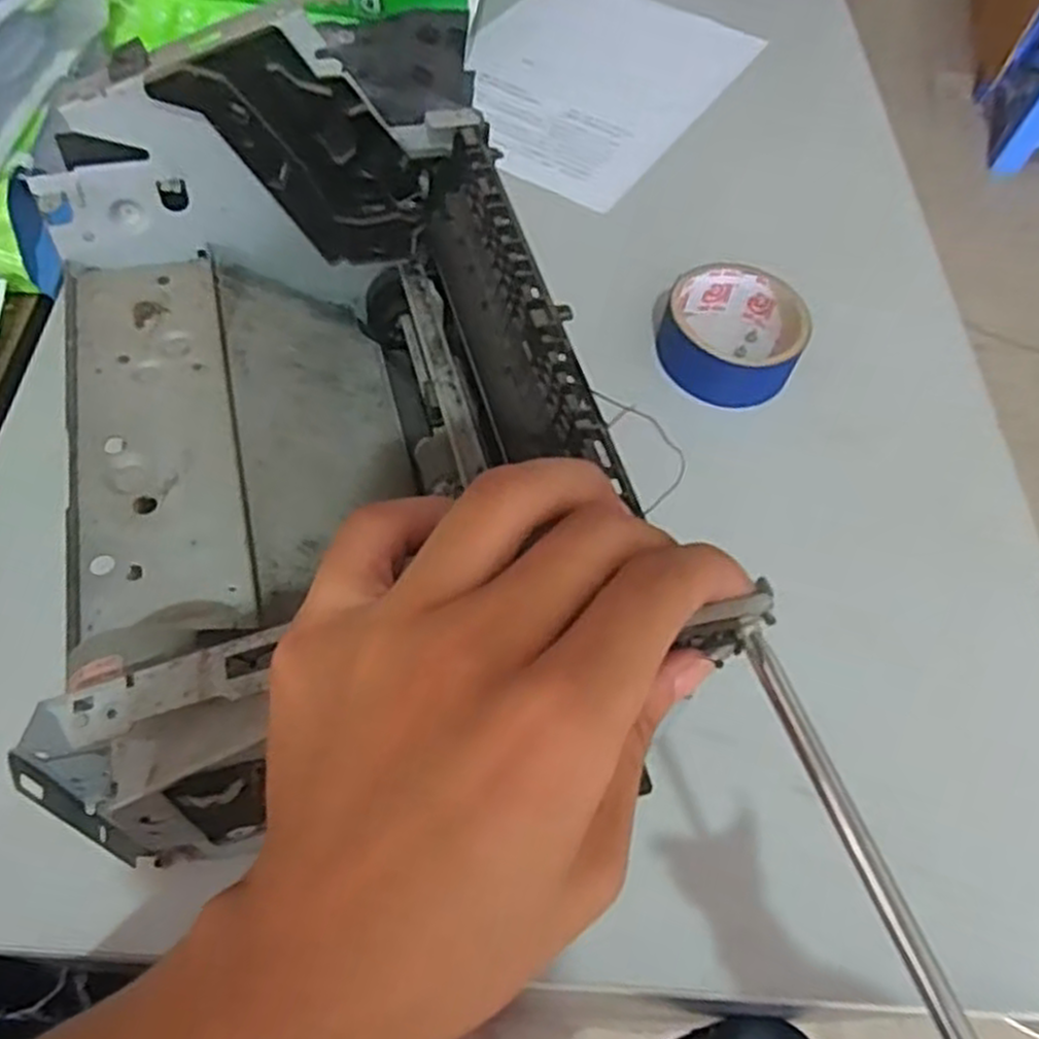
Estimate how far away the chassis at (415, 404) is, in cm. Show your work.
Edge pixels: (241, 16), (241, 851)
True size ~ 34.6 cm
Size in pixels = 851 - 16 = 835 px
Focal length ~ 790 px
Depth = focal length * true size / size in pixels = 790 * 34.6 / 835 = 32.7 cm
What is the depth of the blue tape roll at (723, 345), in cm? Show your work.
Edge pixels: (654, 336), (810, 336)
True size ~ 9.8 cm
Size in pixels = 810 - 654 = 156 px
Depth = focal length * true size / size in pixels = 790 * 9.8 / 156 = 49.6 cm
